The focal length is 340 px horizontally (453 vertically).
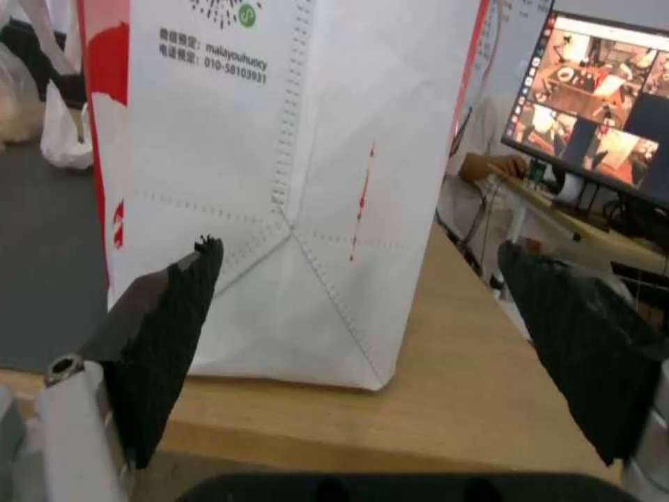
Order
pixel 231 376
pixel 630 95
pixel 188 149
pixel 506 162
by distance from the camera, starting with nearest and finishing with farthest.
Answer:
pixel 188 149, pixel 231 376, pixel 630 95, pixel 506 162

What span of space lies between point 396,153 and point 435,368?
17.4cm

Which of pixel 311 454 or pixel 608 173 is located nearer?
pixel 311 454

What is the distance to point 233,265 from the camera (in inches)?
8.48

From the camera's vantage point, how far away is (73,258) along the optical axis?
1.044 ft

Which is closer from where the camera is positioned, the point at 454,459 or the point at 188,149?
the point at 188,149

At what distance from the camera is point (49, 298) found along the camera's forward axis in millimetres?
273

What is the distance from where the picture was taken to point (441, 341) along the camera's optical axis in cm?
35.6

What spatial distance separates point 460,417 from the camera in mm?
277

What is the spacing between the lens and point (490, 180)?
1692mm

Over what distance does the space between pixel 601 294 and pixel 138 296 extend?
0.402 feet

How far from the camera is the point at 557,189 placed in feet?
3.972

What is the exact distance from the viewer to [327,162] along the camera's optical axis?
8.20 inches

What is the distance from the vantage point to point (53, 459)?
0.056 metres

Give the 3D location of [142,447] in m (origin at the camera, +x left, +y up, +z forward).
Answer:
(0.045, -0.034, 0.079)

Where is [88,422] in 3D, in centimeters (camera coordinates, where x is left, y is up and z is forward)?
(4.5, -2.3, 6.1)

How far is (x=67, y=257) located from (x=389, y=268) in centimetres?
29.9

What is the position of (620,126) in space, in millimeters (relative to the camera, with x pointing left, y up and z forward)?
(-849, 281, 1007)

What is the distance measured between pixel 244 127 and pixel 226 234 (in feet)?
0.164

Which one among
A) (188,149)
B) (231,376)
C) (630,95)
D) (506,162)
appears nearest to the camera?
(188,149)

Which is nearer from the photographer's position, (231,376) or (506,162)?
(231,376)

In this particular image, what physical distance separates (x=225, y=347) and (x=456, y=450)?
17.7cm

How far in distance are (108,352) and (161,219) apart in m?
0.146
